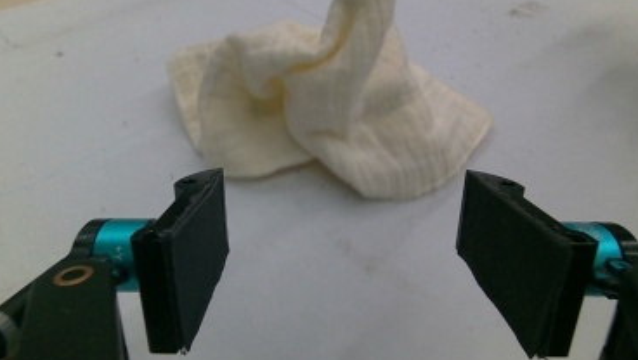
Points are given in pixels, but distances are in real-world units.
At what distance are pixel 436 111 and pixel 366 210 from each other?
83mm

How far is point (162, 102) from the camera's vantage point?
0.252 meters

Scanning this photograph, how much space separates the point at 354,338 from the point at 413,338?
0.026 m

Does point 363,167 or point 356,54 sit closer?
point 356,54

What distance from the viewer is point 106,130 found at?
0.231 m

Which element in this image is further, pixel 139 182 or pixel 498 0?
pixel 498 0

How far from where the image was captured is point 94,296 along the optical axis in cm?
6.0

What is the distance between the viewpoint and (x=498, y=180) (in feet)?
0.316

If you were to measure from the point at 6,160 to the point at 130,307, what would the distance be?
4.99 inches

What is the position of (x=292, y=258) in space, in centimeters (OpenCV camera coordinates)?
(-1.4, 3.9, 18.7)

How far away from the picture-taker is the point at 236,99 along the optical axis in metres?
0.206

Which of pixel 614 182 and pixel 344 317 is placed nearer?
pixel 344 317

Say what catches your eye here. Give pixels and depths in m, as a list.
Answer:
- cloth (330, 99): 0.187 m

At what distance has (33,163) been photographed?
0.210 metres

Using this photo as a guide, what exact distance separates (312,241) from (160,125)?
0.418ft

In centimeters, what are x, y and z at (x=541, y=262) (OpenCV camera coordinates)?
(4.4, 1.6, 7.5)

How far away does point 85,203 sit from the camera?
0.644 ft

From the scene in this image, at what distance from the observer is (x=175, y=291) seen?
7.3 centimetres
